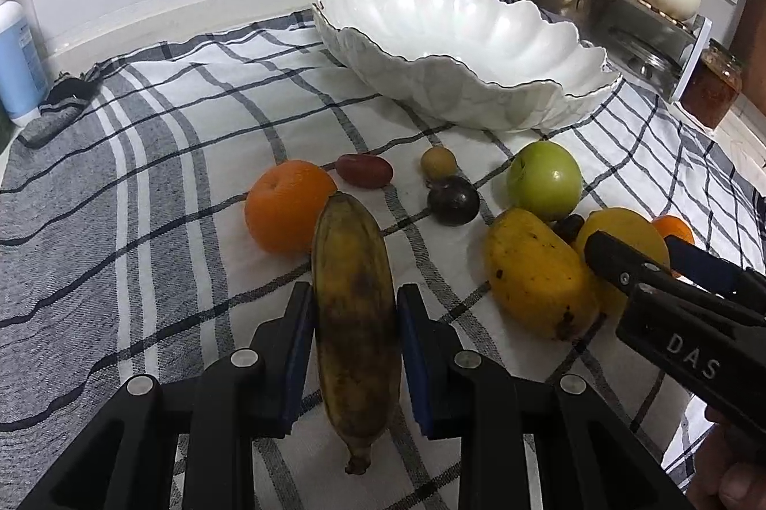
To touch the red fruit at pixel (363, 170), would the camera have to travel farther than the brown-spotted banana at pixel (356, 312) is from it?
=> yes
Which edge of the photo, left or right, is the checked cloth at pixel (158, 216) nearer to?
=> left
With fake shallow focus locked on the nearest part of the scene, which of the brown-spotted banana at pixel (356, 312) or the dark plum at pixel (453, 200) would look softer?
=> the dark plum
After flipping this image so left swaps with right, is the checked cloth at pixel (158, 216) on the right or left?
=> right
